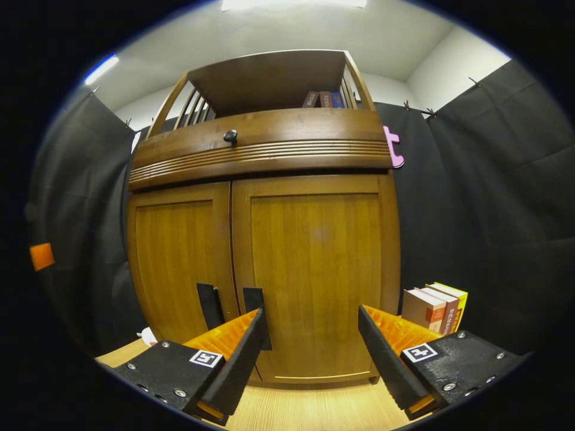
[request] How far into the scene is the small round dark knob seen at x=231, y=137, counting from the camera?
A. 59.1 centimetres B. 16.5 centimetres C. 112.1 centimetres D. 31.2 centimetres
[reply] D
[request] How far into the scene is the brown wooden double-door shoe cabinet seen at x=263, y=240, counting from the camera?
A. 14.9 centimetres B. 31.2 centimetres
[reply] B
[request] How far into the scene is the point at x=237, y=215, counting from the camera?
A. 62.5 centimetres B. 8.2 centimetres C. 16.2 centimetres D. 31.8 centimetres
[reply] D
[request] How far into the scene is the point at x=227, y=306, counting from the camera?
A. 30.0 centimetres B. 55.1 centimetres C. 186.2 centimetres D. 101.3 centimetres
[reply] A
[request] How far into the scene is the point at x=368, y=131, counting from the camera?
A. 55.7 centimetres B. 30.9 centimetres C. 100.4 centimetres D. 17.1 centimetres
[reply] B
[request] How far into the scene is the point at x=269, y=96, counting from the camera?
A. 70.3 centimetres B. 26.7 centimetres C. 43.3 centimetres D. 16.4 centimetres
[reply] A
